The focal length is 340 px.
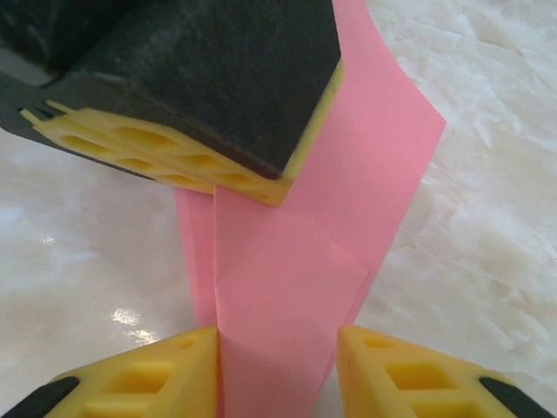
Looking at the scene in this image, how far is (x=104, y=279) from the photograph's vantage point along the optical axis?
0.11 m

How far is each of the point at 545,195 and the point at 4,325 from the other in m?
0.23

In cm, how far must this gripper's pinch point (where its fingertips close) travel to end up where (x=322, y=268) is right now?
4.0

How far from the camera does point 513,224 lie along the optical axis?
15.8 centimetres

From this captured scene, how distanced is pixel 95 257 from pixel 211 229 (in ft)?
0.13

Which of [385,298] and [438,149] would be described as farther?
[438,149]

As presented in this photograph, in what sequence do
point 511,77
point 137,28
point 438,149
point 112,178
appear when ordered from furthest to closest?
point 511,77 > point 438,149 > point 112,178 > point 137,28

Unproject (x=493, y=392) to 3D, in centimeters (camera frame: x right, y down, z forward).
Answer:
(3.7, 3.1, 5.8)

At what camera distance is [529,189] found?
0.560 ft

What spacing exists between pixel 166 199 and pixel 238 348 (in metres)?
0.06

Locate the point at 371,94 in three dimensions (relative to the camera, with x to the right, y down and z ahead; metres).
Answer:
(0.047, -0.061, 0.175)

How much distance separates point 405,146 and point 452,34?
113 mm

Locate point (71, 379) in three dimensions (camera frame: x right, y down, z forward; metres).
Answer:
(-0.039, 0.031, 0.064)

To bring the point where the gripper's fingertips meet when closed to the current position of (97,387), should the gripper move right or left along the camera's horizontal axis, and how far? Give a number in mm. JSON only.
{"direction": "left", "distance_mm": 33}

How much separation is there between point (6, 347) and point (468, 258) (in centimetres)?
16.9

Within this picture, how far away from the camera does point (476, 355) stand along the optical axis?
126mm

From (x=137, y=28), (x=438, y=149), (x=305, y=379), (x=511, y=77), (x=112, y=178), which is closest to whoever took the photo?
(x=137, y=28)

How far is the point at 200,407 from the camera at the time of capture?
7.2 centimetres

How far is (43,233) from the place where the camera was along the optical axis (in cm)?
11.6

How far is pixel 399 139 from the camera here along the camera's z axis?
166 millimetres

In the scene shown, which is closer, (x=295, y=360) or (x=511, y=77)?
(x=295, y=360)

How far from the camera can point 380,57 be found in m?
0.19

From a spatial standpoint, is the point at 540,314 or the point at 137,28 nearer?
the point at 137,28

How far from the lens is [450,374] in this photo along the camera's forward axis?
6.4 cm

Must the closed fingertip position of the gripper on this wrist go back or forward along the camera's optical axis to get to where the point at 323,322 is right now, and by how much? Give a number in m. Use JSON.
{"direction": "forward", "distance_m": 0.026}

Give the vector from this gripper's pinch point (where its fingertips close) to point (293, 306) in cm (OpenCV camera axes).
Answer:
(0.5, -0.3, 2.5)

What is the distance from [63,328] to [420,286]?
0.414ft
